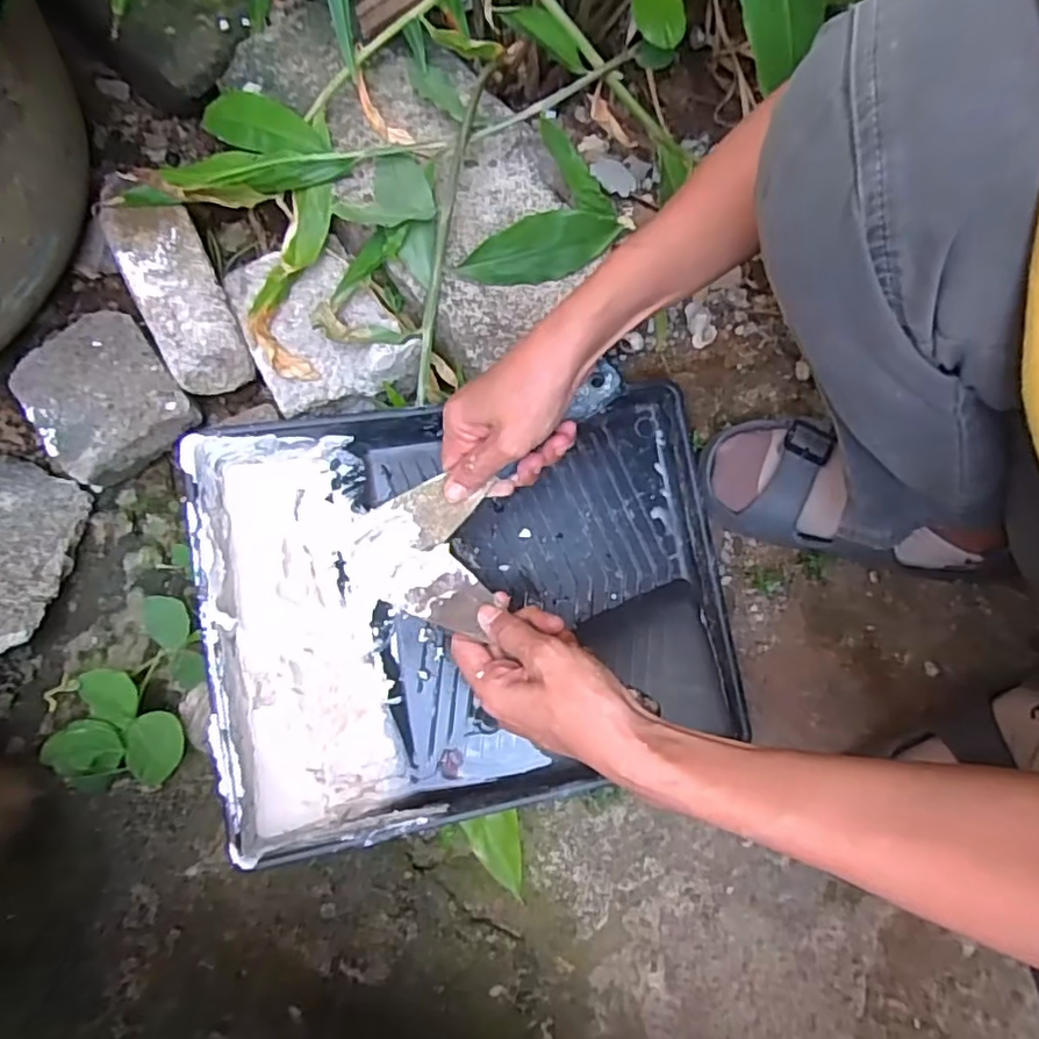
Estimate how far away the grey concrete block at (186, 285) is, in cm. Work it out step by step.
Endpoints: (115, 174), (219, 395)
Real size ≈ 19.6 cm
Apparent size = √((219 - 115)² + (395 - 174)²) = 244 px
Focal length ≈ 680 px
Depth = focal length · real size / apparent size = 680 · 19.6 / 244 = 54.6 cm
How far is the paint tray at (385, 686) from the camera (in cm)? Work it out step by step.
Endpoints: (200, 643), (716, 553)
Real size ≈ 37.4 cm
Apparent size = √((716 - 200)² + (643 - 553)²) = 524 px
Depth = focal length · real size / apparent size = 680 · 37.4 / 524 = 48.5 cm
